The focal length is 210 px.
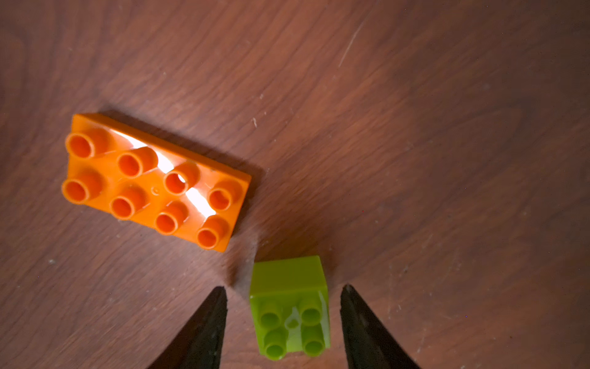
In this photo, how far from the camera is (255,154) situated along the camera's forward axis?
3.46 inches

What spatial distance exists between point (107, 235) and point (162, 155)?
0.171ft

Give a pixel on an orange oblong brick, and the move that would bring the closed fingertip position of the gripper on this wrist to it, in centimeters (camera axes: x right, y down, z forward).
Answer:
[153, 181], offset (-5.2, -5.0, -1.4)

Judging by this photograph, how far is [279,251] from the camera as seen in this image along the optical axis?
0.331 ft

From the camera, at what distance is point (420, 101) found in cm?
8.3

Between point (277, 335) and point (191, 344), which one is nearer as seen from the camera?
point (191, 344)

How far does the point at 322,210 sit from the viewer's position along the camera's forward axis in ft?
0.31

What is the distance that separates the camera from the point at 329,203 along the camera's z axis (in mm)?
94

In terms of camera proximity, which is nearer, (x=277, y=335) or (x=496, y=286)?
(x=277, y=335)

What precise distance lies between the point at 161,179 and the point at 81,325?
0.10 m

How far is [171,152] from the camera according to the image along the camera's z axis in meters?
0.08

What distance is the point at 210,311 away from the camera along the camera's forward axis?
80 mm

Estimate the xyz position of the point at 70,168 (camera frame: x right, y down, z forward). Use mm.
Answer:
(-81, -4, 78)

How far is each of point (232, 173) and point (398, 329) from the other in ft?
0.41

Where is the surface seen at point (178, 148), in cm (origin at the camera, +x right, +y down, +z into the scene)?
(-4.2, -1.2, 8.3)

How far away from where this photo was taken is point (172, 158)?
79 mm

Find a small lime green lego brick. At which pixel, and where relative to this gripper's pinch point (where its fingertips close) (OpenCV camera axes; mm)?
(289,307), offset (1, -2, -9)

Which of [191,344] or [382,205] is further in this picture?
[382,205]

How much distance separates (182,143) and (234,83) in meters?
0.03
